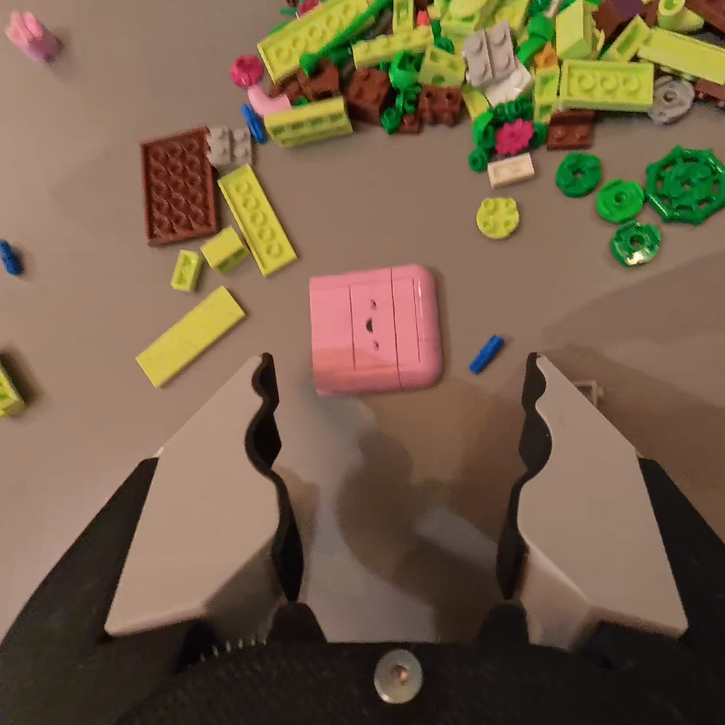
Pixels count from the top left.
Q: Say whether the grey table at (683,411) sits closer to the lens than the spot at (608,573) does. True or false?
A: False.
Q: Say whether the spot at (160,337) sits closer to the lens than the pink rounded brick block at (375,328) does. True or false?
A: False.
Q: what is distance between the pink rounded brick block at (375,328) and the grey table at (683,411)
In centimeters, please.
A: The distance is about 11.3 centimeters.
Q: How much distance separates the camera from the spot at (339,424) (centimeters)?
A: 15.9 centimeters or so.
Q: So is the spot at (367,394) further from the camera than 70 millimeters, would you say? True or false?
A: True.
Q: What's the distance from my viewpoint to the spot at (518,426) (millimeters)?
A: About 142 millimeters.
